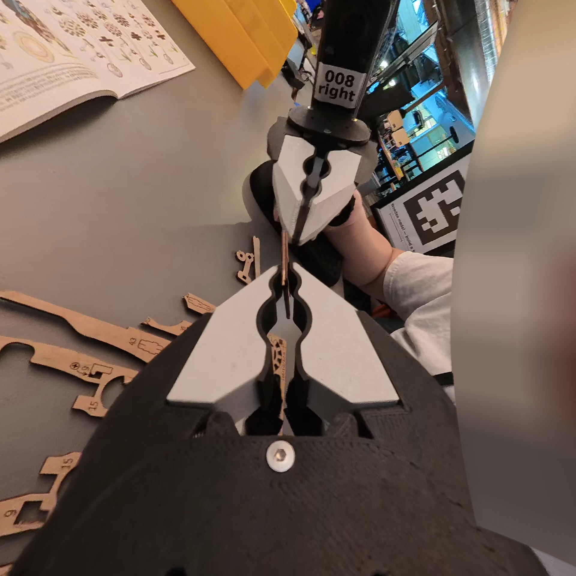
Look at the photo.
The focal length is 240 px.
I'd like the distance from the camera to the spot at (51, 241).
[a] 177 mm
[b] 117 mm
b

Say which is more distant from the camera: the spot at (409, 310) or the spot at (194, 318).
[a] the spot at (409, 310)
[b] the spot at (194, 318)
a

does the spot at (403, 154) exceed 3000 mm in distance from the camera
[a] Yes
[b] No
a

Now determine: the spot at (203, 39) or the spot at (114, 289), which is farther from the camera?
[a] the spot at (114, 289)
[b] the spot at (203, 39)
b

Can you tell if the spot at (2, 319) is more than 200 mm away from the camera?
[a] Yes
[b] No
b

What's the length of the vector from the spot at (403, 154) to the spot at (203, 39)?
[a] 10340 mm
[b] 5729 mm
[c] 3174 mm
b

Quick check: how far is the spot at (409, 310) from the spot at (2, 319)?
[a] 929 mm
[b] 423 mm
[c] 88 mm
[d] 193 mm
b

